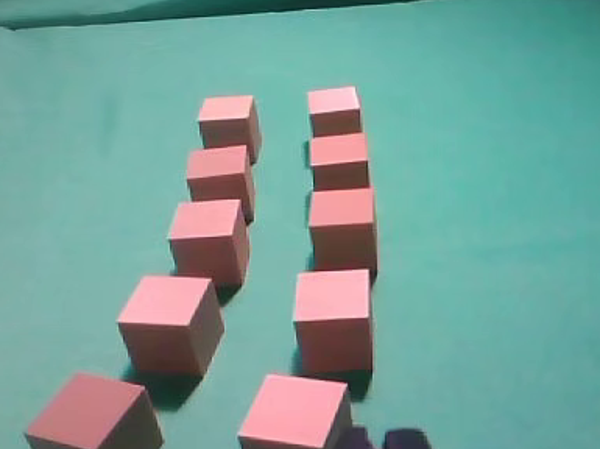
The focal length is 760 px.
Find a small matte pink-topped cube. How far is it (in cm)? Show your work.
Pixel: (170, 321)
Opposite edges: (118, 321), (223, 328)
Apparent span = √((223 - 118)² + (328 - 321)²) = 105 px
Real span ≈ 4.4 cm
Depth = focal length × real span / apparent span = 760 × 4.4 / 105 = 31.8 cm
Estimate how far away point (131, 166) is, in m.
0.464
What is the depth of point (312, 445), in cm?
24.8
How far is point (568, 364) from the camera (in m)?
0.314
